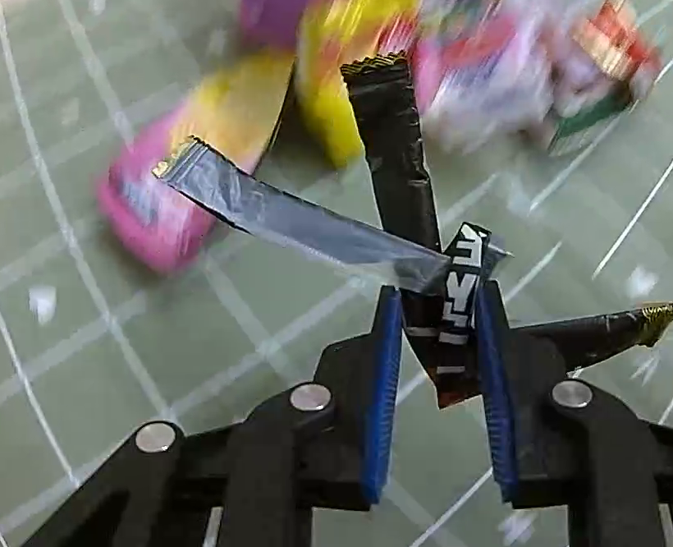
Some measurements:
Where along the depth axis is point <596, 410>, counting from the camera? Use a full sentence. The depth of point <596, 410> is 2.8 inches.
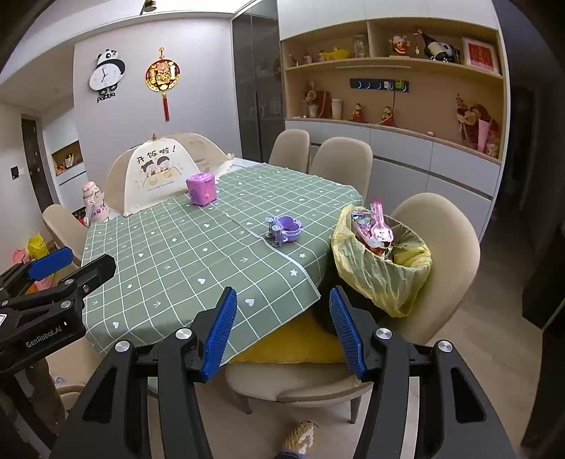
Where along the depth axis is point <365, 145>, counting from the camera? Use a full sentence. The depth of point <365, 145> is 40.5 inches.
